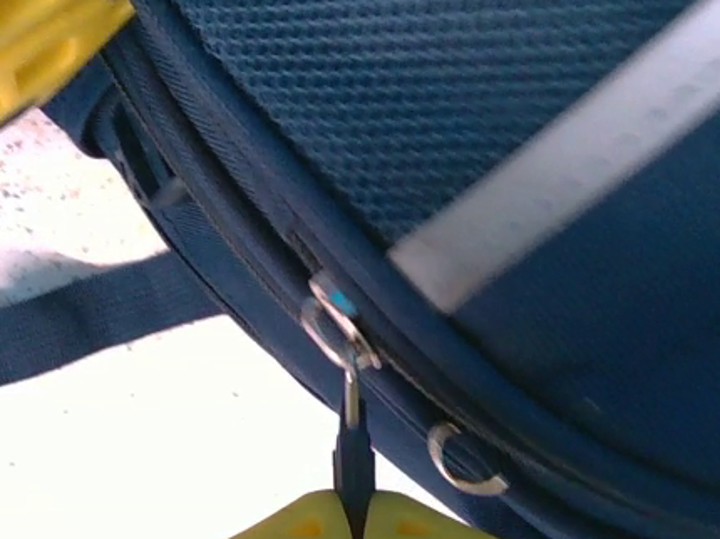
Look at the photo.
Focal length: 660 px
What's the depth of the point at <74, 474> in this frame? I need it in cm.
21.4

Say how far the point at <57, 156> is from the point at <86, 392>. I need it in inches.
3.1

